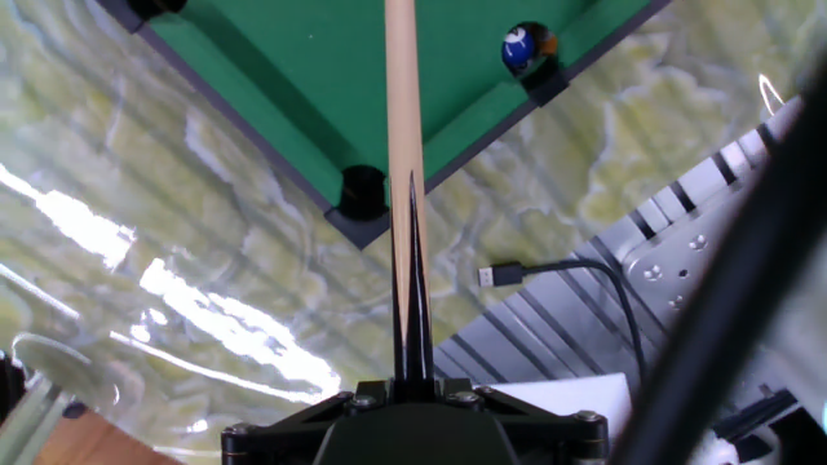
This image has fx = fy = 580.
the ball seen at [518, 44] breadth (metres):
0.022
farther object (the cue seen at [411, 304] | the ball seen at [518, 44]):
ball
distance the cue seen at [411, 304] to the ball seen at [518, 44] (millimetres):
264
